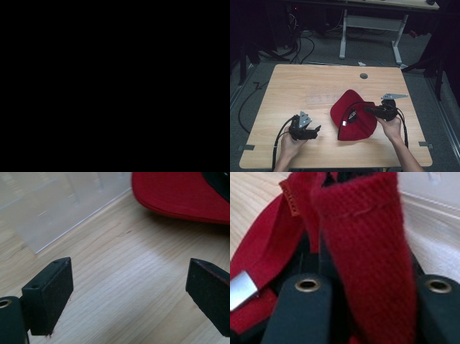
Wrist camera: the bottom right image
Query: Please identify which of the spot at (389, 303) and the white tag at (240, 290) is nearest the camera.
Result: the spot at (389, 303)
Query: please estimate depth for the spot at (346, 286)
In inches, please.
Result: 3.0 inches
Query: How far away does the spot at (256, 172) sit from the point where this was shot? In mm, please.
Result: 354 millimeters
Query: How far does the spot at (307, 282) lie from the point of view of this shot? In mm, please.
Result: 80 millimeters
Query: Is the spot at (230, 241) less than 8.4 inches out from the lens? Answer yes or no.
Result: no
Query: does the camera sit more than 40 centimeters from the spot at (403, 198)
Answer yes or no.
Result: no
